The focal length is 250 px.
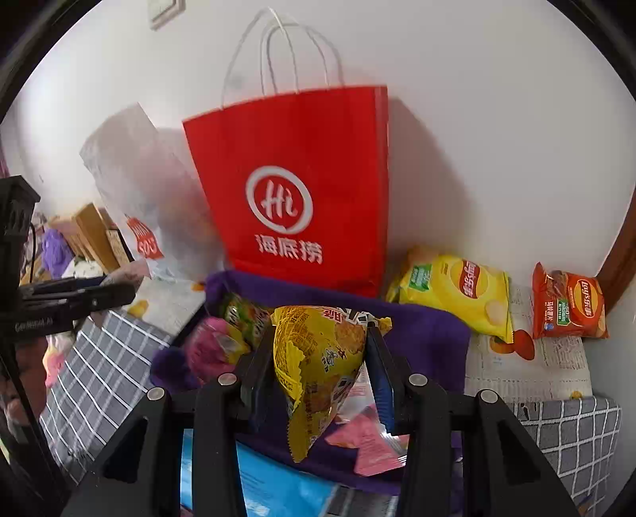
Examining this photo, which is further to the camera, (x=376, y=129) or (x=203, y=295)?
(x=203, y=295)

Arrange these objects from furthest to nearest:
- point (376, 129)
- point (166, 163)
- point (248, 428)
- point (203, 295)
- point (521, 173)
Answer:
point (203, 295) > point (166, 163) > point (521, 173) > point (376, 129) > point (248, 428)

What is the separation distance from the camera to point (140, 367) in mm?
264

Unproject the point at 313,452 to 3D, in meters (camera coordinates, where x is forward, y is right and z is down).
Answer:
(0.189, -0.009, 0.176)

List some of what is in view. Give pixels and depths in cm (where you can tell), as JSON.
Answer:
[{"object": "yellow snack packet", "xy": [318, 365], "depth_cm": 8.8}, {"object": "yellow crisp bag", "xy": [456, 294], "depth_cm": 28.3}, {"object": "orange crisp bag", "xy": [568, 302]}, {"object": "grey checked cloth", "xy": [572, 437]}]

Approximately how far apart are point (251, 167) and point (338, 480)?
1.022ft

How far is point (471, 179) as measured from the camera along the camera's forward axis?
26.3 cm

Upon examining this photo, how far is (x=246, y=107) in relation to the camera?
0.621 feet

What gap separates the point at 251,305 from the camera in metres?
0.29

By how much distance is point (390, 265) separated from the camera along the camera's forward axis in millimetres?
384

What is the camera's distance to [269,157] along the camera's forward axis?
225mm

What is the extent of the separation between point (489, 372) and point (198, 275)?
462mm

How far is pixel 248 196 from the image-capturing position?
0.886 ft

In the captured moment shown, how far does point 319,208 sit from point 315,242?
0.153 ft

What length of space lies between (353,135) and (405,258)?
0.21m

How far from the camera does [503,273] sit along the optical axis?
0.991 ft

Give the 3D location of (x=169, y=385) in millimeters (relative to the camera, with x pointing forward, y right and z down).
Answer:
(220, -177, 133)

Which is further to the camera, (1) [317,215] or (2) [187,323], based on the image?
(2) [187,323]
